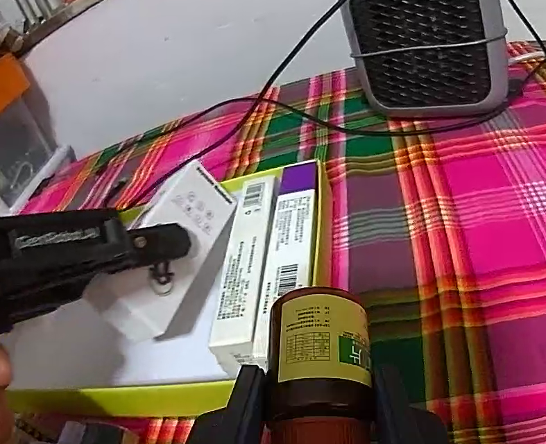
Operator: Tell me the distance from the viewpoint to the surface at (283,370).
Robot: ~10.9 cm.
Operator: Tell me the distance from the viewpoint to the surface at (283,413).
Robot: ~10.1 cm.
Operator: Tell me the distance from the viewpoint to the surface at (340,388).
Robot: ~10.2 cm.
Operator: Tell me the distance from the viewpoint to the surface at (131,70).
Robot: ~67.6 cm.
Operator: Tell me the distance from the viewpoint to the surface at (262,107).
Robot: ~45.8 cm.
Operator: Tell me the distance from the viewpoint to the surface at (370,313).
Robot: ~20.4 cm.
